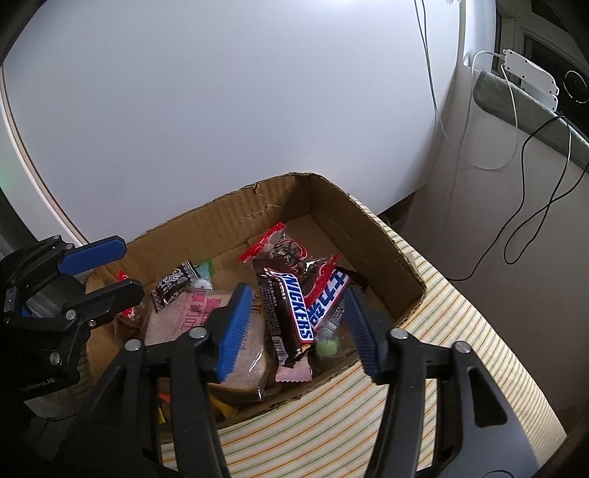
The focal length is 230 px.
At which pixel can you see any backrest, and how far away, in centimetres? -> This photo doesn't show any backrest.
Where in the image do you see a black packet, and how far from the camera (in centimetres)? -> (170, 285), 16.0 centimetres
